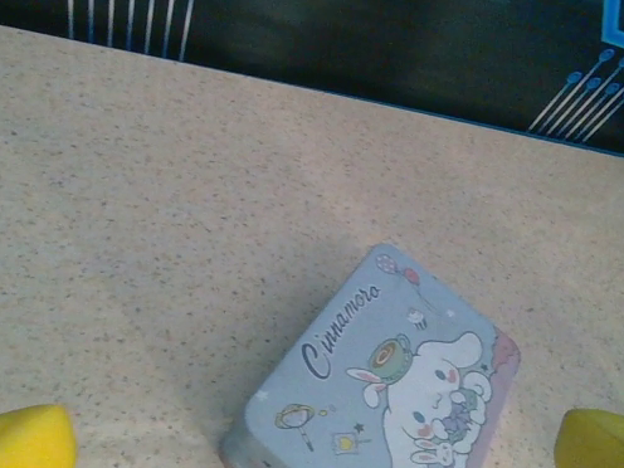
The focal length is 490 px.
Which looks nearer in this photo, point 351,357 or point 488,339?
point 351,357

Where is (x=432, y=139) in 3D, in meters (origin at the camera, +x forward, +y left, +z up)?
(0.609, -0.148, 0.116)

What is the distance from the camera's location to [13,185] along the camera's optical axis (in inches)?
14.42

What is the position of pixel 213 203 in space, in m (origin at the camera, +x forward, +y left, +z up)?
(0.424, 0.085, 0.026)

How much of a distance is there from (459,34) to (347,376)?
0.468 metres

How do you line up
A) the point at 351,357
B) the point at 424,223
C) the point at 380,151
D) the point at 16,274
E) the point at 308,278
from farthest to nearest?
the point at 380,151, the point at 424,223, the point at 308,278, the point at 16,274, the point at 351,357

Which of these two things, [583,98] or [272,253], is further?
[583,98]

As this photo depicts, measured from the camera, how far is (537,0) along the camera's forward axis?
0.569 metres

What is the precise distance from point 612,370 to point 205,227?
41.2cm

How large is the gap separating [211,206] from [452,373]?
23.6 centimetres

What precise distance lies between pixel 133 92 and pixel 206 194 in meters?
0.138

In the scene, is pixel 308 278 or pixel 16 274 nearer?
pixel 16 274

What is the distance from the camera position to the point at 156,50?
537mm

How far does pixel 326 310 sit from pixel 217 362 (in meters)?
0.093

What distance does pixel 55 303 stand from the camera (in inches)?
12.72

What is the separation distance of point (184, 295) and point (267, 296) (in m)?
0.064

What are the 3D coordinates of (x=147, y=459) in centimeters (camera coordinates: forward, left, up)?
(28.5, 9.8, -13.5)

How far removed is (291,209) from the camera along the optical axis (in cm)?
45.3

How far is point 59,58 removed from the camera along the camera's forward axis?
467 millimetres

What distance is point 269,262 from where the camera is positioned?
406 mm

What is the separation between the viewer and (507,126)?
721 mm

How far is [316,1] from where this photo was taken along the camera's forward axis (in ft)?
1.729

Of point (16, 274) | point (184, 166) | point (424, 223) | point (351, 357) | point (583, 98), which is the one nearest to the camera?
point (351, 357)
